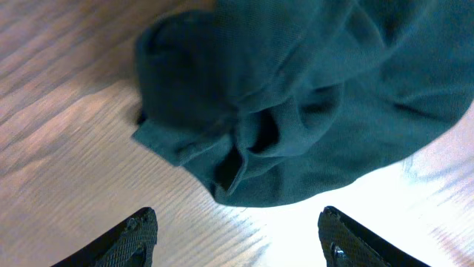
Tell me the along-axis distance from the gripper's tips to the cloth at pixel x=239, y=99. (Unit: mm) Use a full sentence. To be level with the cloth at pixel x=239, y=99, the gripper must still advance 50 mm.
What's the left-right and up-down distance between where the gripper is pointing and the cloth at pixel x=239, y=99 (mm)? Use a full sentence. You point straight at the cloth at pixel x=239, y=99 after moving 1 mm right and 33 mm up.
